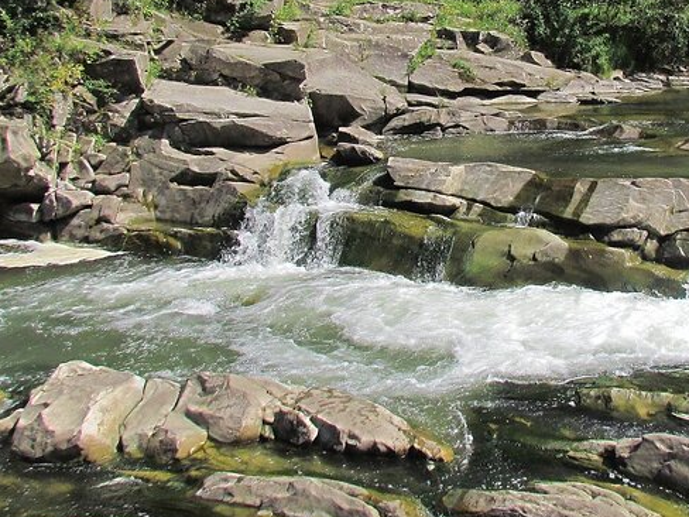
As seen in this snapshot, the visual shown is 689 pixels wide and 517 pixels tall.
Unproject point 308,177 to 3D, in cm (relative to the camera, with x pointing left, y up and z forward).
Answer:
(50, 121, 1276)

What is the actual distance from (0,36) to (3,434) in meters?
9.06

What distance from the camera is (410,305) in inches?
382

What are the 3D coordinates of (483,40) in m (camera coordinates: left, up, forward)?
(-3.11, 4.88, 18.68)

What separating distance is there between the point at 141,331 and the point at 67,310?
1296 mm

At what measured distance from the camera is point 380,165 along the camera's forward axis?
514 inches

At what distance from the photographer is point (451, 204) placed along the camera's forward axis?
36.7 feet

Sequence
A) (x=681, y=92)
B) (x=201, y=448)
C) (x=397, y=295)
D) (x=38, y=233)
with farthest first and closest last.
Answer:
(x=681, y=92) > (x=38, y=233) > (x=397, y=295) > (x=201, y=448)

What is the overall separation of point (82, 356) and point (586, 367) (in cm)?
487

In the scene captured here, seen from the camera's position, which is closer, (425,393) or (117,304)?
(425,393)

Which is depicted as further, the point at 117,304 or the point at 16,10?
the point at 16,10

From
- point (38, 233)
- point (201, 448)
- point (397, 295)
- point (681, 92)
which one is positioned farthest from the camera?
point (681, 92)

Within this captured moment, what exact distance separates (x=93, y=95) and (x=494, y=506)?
11.0m

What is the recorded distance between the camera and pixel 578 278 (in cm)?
966

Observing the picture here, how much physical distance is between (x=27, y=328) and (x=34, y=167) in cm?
409

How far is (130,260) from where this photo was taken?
12281mm

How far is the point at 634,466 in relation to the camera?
584cm

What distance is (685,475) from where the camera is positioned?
5588mm

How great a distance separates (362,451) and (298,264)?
17.7 ft

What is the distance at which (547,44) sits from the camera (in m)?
19.8

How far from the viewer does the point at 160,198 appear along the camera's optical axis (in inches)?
519

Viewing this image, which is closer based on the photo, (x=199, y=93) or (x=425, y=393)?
(x=425, y=393)

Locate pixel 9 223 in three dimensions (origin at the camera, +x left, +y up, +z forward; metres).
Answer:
(4.90, 0.57, 13.49)
